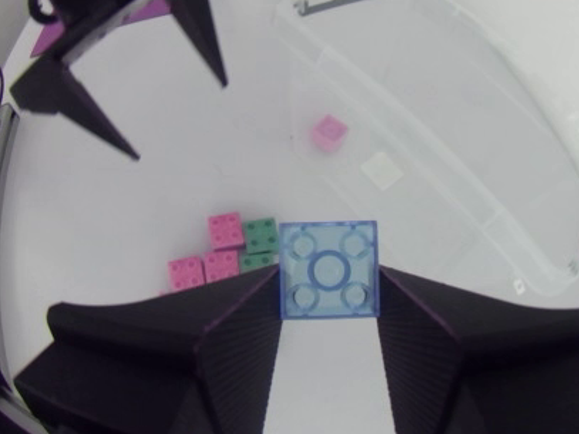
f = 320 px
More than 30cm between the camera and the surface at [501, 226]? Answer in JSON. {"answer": false}
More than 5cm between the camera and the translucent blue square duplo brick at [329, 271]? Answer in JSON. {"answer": true}
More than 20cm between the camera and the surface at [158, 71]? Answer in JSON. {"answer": true}
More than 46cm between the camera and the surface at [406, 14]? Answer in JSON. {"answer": false}
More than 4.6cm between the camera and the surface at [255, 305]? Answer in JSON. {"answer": true}
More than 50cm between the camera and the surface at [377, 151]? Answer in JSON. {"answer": false}
